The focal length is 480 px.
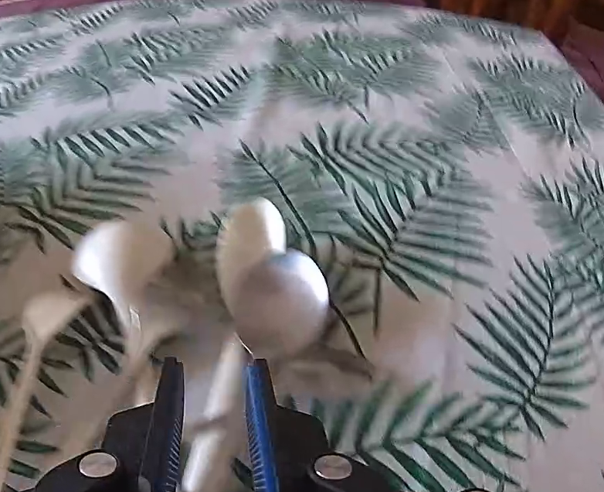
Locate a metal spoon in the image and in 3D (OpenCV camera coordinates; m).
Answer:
(287, 305), at (-0.006, 0.026, 0.211)

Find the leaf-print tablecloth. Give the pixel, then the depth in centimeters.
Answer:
(527, 278), 24.7 centimeters

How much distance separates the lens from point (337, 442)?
18.0 centimetres

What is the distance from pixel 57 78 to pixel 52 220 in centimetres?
22.5

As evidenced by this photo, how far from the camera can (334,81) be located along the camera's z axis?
396 mm

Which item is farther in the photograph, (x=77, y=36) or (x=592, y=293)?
(x=77, y=36)

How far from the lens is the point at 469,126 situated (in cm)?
35.5

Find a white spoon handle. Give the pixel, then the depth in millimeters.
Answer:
[210,440], 169 millimeters

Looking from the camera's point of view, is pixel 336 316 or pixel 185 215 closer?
pixel 336 316

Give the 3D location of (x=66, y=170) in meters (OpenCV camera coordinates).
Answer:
(-0.160, -0.053, 0.294)

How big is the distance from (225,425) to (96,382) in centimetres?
6.3

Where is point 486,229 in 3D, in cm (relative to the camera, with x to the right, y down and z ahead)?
(11.2, -1.0, 27.2)

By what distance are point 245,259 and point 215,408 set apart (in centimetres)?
7.3

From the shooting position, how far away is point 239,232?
0.771ft

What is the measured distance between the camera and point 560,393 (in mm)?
197

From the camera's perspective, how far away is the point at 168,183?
0.943 ft

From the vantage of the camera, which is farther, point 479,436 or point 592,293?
point 592,293

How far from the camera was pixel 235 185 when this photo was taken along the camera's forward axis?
0.288m

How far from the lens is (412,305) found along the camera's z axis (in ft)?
0.755

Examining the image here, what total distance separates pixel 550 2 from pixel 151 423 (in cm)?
79.7
